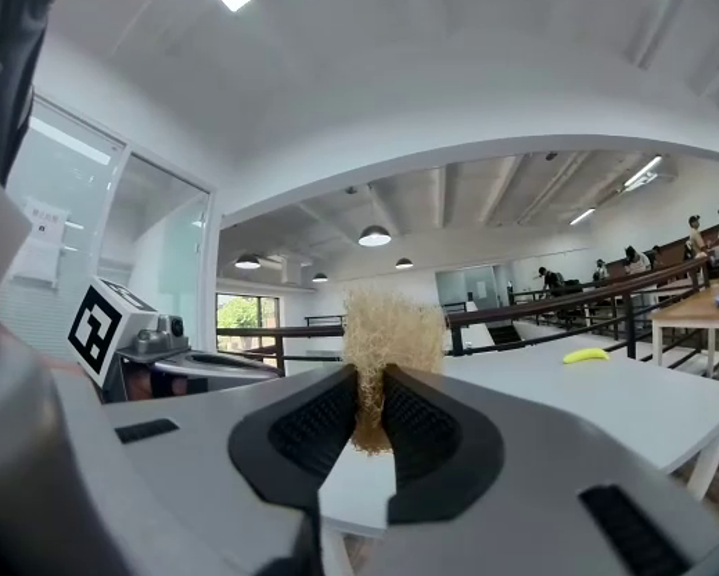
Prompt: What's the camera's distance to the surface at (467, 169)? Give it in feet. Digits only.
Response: 12

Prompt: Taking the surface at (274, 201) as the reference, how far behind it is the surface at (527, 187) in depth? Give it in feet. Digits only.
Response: 7

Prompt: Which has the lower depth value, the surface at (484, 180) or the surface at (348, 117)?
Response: surface at (348, 117)

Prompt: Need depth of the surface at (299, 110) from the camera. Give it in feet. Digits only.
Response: 6

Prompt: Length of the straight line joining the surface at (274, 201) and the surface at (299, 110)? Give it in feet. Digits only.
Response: 4

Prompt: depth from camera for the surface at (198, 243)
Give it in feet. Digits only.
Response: 6

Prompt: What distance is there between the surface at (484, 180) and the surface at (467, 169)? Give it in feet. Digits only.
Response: 2

